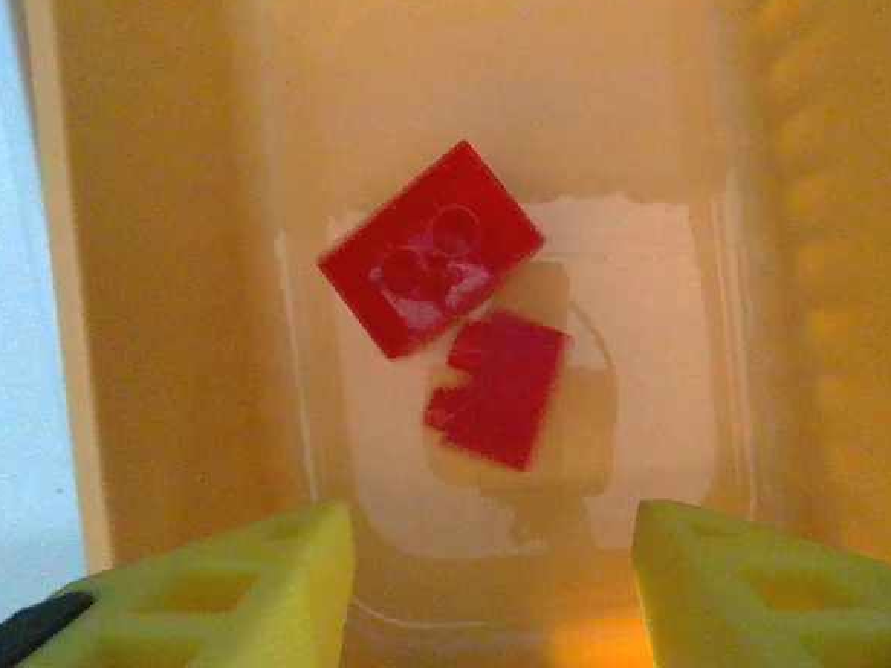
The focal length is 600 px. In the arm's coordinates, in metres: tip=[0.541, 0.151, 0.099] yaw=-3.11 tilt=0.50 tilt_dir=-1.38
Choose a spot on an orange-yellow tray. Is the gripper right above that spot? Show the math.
Orange-yellow tray: at (147, 240)
Spot straight below the gripper: (509, 462)
Gap right in the picture ≈ -0.075 m
Gap up in the picture ≈ 0.050 m
Picture right, in the arm's axes = (cos(yaw), sin(yaw)) = (cos(-3.11), sin(-3.11)) = (-1.000, -0.032)
Picture up, in the arm's axes = (-sin(yaw), cos(yaw)) = (0.032, -1.000)
Move = gap right × picture right + gap up × picture up = -0.075 × (-1.000, -0.032) + 0.050 × (0.032, -1.000) = (0.077, -0.048) m
Target = tip + move = (0.541, 0.151) + (0.077, -0.048) = (0.618, 0.103) m
Length of the move = √(0.077² + (-0.048)²) = 0.091 m
Lined up (within 0.02 m)? 0.091 ≥ 0.02, so no
